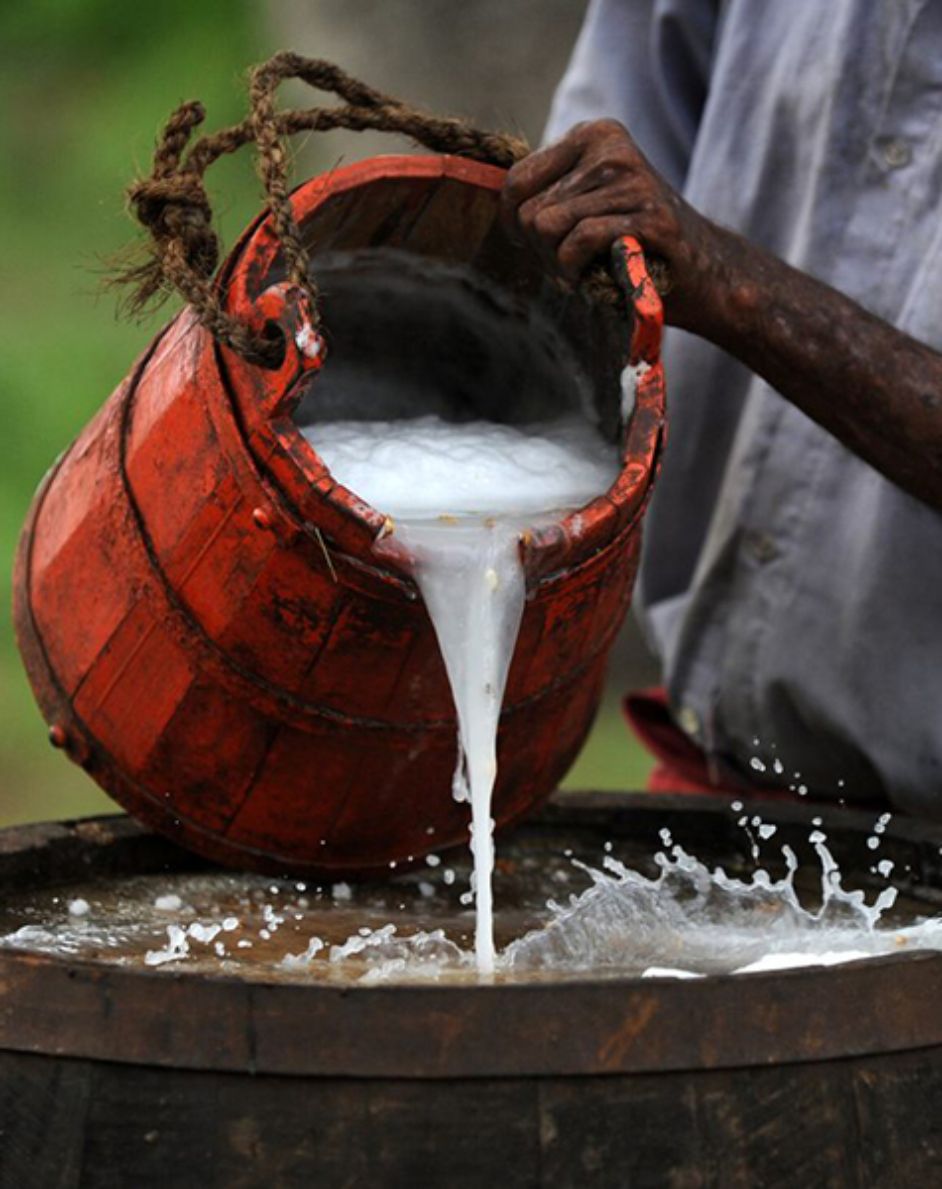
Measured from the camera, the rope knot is 1.50 m away.
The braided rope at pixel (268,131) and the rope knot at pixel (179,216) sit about 0.06 m from each other.
